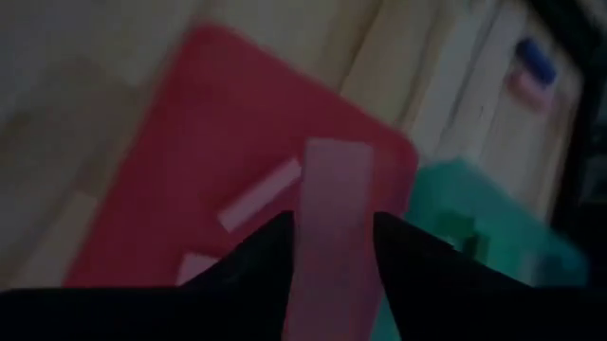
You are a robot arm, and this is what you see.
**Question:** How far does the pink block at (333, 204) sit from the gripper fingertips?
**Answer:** 0.8 cm

